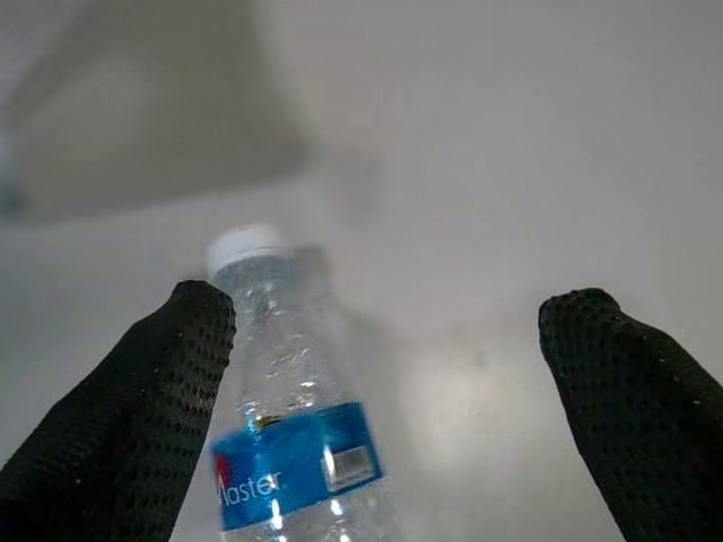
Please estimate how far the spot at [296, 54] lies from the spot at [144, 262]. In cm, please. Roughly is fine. 13
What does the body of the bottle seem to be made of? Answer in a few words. Clear plastic
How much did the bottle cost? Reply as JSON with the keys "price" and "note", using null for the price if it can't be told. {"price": null, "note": "The photo doesn't show what the bottle cost."}
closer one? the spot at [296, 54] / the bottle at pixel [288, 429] bottle at pixel [288, 429]
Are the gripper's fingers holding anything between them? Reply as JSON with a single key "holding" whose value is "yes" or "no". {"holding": "no"}
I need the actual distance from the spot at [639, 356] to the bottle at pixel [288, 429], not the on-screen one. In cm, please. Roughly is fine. 10
